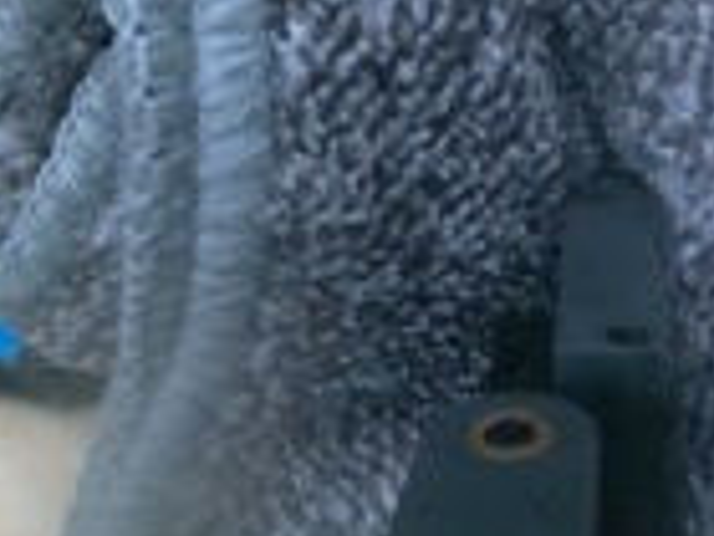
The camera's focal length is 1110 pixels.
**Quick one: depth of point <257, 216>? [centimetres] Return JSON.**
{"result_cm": 8.6}

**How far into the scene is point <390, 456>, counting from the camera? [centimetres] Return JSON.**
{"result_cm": 9.3}

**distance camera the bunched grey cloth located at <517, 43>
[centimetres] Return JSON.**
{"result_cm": 8.8}

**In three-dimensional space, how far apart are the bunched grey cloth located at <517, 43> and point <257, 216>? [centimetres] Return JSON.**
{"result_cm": 2.4}

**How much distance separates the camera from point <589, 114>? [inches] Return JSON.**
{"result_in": 3.6}

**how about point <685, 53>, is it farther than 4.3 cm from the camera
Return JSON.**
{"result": true}

